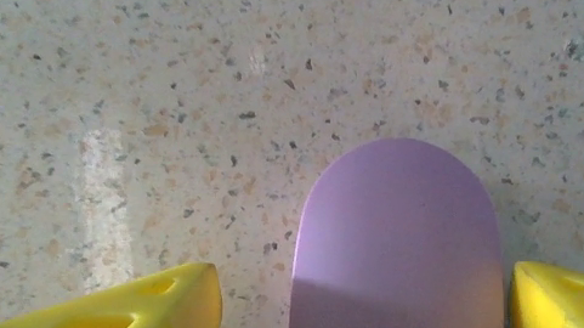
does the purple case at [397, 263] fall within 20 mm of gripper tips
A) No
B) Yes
B
